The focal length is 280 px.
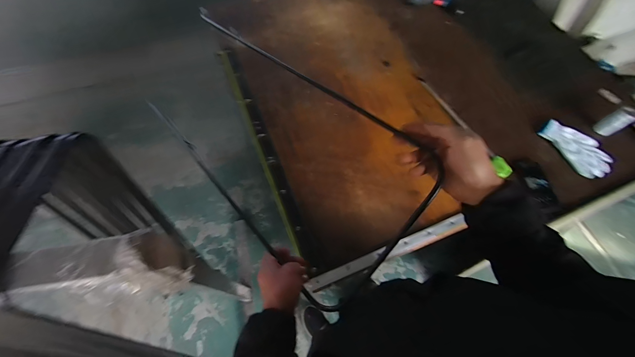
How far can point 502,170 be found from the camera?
863 millimetres

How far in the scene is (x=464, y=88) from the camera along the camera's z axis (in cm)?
110.1

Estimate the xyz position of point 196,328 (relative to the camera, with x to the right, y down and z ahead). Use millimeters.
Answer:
(-579, 717, 1357)

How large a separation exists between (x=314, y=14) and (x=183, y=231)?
4.232 ft

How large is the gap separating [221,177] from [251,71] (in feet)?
2.75

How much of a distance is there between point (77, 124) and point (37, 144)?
6.313 feet

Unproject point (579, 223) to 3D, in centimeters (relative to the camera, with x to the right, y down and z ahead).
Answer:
(145.9, 25.1, 157.7)

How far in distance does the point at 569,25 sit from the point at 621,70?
0.38 m

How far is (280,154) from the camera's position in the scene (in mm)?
886

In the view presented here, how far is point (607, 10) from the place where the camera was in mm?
1272

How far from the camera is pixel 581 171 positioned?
89.3 cm

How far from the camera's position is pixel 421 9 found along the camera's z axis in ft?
4.07

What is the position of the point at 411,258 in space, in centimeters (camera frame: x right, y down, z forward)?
(50.5, 42.7, 151.8)

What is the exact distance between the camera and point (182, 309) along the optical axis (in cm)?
140.5

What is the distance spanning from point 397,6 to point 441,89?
19.26 inches

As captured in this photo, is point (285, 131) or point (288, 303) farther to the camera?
point (285, 131)

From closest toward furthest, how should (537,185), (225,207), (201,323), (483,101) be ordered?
(537,185)
(483,101)
(201,323)
(225,207)

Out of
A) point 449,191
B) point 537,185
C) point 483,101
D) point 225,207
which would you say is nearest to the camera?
point 449,191

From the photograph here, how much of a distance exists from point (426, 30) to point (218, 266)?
1509 millimetres

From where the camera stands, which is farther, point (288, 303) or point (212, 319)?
point (212, 319)

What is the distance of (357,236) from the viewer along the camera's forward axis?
0.82 metres

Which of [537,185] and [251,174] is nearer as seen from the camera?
[537,185]

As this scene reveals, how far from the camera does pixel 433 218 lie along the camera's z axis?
825 millimetres
